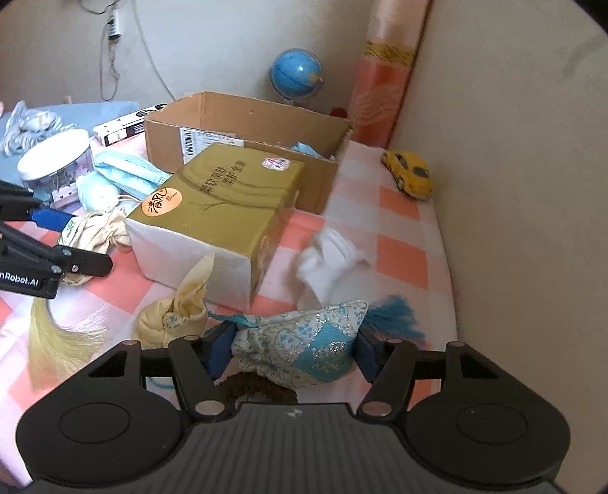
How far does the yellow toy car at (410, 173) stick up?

3.8 cm

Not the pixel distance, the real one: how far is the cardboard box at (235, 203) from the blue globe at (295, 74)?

96.4 cm

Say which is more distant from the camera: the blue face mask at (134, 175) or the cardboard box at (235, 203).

The blue face mask

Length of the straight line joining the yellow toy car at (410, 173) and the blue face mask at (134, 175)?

33.3 cm

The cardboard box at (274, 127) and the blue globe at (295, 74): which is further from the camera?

The blue globe

